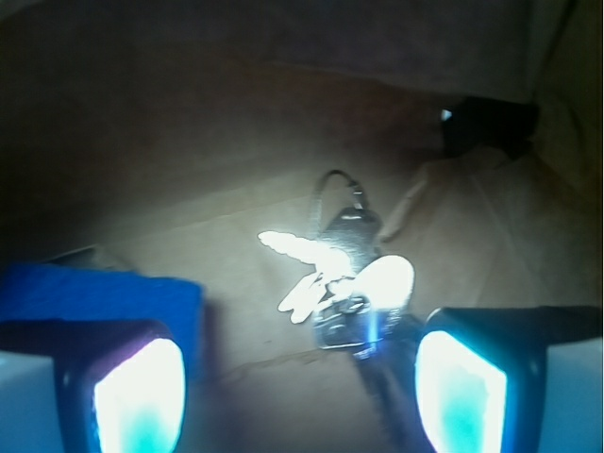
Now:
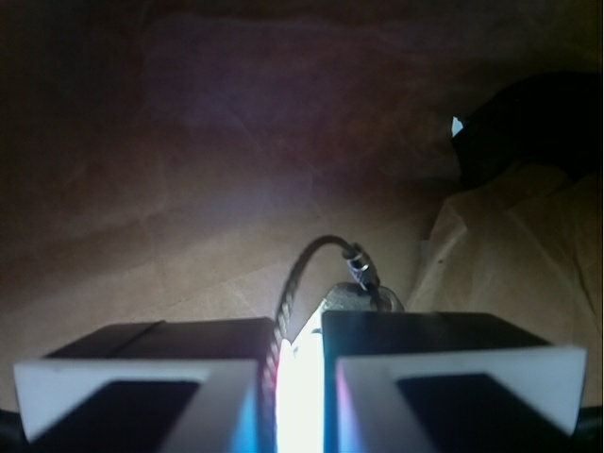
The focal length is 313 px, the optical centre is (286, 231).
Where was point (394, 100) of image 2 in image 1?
[400, 96]
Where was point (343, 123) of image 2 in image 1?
[365, 109]
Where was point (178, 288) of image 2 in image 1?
[259, 202]
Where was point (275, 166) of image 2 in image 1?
[319, 134]
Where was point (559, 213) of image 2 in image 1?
[501, 180]
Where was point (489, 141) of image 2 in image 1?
[465, 127]
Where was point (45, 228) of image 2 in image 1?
[190, 163]
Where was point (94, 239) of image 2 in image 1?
[215, 170]
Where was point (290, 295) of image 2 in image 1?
[320, 212]
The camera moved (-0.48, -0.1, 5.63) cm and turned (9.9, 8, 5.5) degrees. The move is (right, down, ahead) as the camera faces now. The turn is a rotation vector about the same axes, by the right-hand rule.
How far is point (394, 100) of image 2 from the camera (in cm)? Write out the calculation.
Match in image 1: (400, 96)
Lens distortion: small
Corrected for the turn = (400, 96) rotated by (-9.9, -8, -5.5) degrees = (338, 153)
Shift in x = 338 − 394 = -56 px
Pixels from centre = 338 − 286 = 52 px
Depth = (focal length × move right − pixels from centre × move ahead) ÷ shift = (313 × (-0.48) − 52 × 5.63) ÷ (-56) = (-150.24 − 292.76) ÷ (-56) = -443 ÷ (-56) = 7.9 cm
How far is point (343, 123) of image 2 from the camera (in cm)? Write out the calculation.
Match in image 1: (365, 109)
Lens distortion: small
Corrected for the turn = (365, 109) rotated by (-9.9, -8, -5.5) degrees = (308, 165)
Shift in y = 165 − 123 = 42 px
Pixels from centre = 165 − 231 = -66 px
Depth = (focal length × move down − pixels from centre × move ahead) ÷ shift = (313 × (-0.1) − (-66) × 5.63) ÷ 42 = (-31.3 − (-371.58)) ÷ 42 = 340.28 ÷ 42 = 8.1 cm
